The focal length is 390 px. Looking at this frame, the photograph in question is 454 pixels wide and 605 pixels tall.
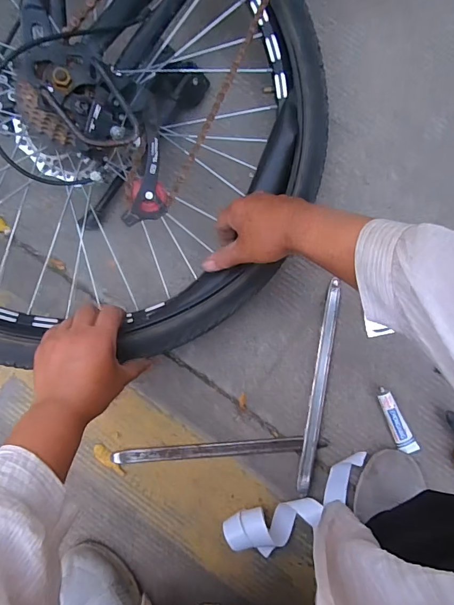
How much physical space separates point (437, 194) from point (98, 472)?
60.2 cm

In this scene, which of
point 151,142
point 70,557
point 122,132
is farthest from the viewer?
point 70,557

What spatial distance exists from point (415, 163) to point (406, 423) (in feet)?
1.16

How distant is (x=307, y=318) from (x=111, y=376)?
0.28 metres

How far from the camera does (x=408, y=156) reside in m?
0.54

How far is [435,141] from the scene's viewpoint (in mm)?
533

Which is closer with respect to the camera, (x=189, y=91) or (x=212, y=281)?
(x=212, y=281)

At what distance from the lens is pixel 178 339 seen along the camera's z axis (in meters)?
0.46

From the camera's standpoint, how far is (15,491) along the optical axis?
11.37 inches

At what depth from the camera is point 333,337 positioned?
53.8 centimetres

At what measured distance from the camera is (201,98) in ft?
1.76

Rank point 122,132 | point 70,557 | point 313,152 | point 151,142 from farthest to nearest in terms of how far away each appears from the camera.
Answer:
point 70,557, point 313,152, point 151,142, point 122,132

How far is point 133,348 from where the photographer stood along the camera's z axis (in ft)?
1.41

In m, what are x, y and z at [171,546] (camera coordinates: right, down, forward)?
(-0.077, 0.339, 0.544)

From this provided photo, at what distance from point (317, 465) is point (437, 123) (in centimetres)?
49.5

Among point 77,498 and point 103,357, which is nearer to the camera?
point 103,357

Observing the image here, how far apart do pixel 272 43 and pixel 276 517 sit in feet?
1.99

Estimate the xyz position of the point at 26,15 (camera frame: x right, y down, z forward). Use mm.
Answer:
(-182, -261, 356)

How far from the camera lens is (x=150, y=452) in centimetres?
54.0

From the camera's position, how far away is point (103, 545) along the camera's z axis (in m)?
0.53

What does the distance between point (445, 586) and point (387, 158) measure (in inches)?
19.70

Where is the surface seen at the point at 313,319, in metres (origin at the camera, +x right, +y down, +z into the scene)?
(0.119, 0.024, 0.542)
